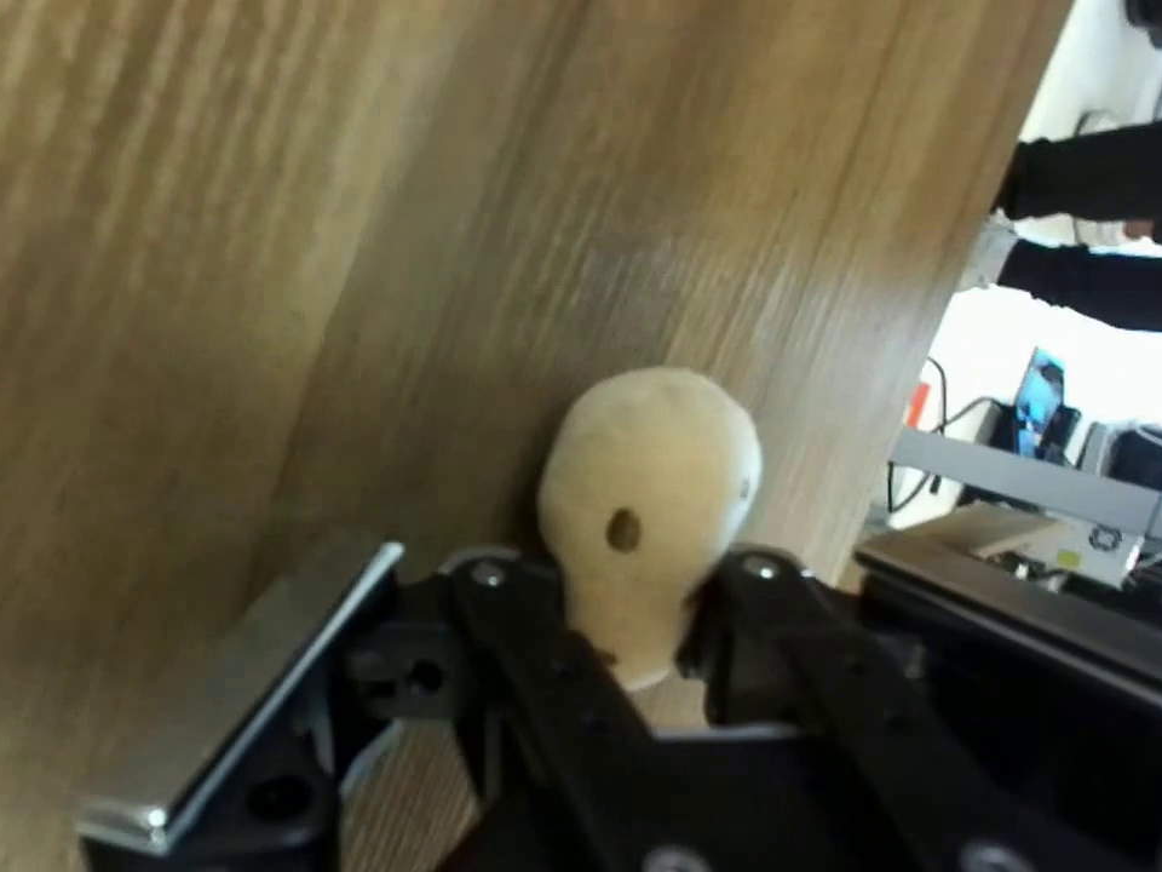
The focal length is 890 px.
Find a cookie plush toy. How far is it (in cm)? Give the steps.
Pixel: (653, 468)
Endpoints: (541, 477), (720, 558)
Span in pixels = sqrt((720 - 541)^2 + (558 - 477)^2) = 196 px
Actual span ≈ 3.2 cm
Distance from the camera = focal length * actual span / span in pixels = 890 * 3.2 / 196 = 14.5 cm
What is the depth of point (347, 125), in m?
0.124
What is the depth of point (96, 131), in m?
0.108
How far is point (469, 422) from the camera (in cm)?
14.9
